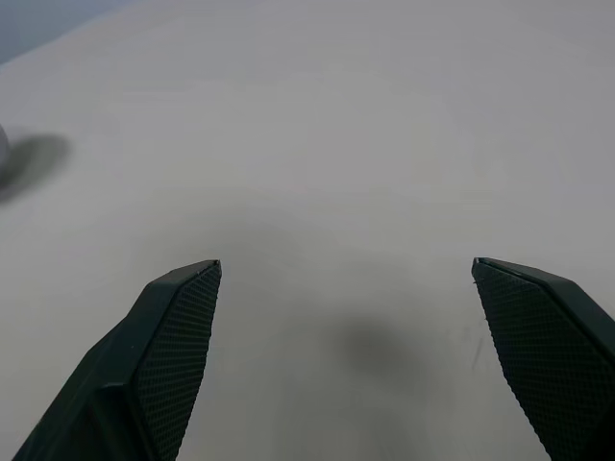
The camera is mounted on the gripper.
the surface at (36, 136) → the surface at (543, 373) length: 344 millimeters
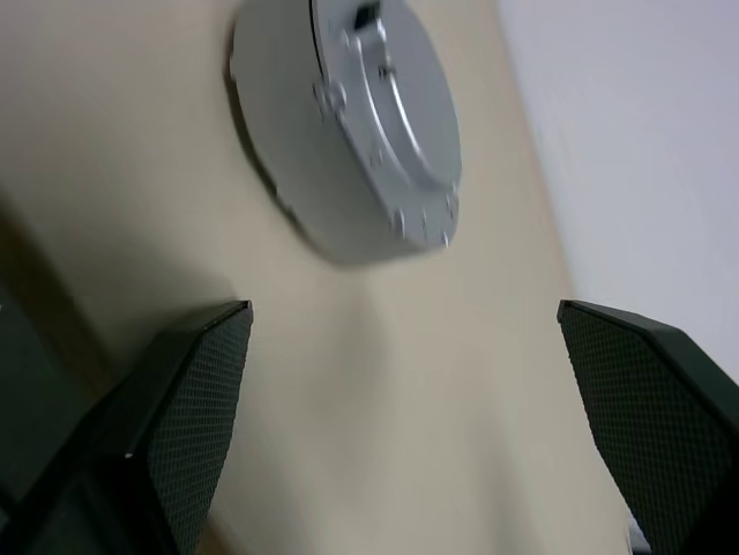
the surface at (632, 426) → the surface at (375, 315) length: 92 millimeters
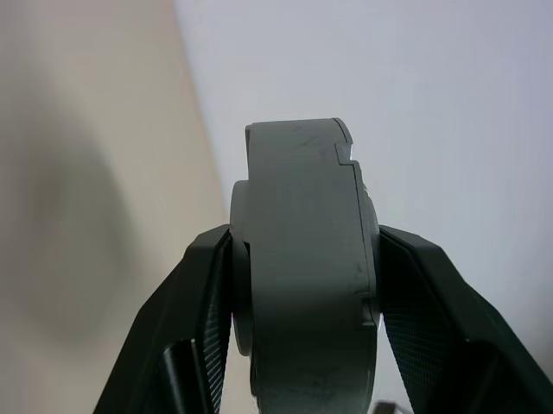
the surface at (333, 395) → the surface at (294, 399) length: 10 millimeters
